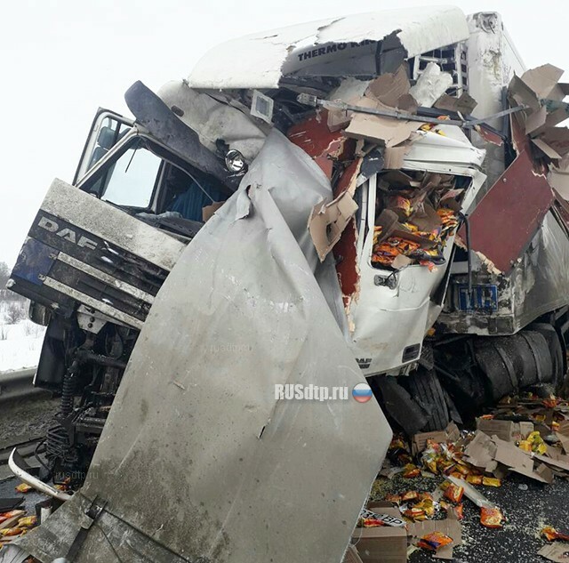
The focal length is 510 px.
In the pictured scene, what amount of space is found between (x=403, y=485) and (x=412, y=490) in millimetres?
101

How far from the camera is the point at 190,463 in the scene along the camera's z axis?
2.07 meters

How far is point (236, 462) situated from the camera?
2008mm

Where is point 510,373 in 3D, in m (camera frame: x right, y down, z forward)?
(1.93, 0.78, 4.32)

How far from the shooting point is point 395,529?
246cm

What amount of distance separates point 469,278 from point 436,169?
2.78 ft

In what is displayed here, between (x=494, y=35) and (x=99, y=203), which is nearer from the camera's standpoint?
(x=99, y=203)

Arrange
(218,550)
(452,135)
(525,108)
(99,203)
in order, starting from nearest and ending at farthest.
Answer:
(218,550) → (99,203) → (452,135) → (525,108)

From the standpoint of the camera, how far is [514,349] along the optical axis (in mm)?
4422

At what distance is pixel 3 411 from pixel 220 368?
3.04m

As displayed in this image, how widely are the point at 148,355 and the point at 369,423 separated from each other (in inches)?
40.1

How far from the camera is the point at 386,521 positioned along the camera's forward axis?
105 inches

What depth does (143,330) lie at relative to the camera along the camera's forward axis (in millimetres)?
2326

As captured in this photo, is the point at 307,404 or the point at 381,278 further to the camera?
the point at 381,278

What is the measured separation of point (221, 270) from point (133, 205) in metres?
1.74

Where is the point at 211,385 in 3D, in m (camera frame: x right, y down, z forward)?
(-0.31, 0.44, 2.14)

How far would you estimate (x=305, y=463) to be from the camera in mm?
1992

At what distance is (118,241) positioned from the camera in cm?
274

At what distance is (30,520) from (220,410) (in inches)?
63.6

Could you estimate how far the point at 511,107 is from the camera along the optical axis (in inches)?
168

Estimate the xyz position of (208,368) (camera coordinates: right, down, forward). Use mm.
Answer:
(-326, 374, 2168)

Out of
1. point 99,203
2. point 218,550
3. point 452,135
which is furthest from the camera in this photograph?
point 452,135

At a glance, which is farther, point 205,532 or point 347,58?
point 347,58
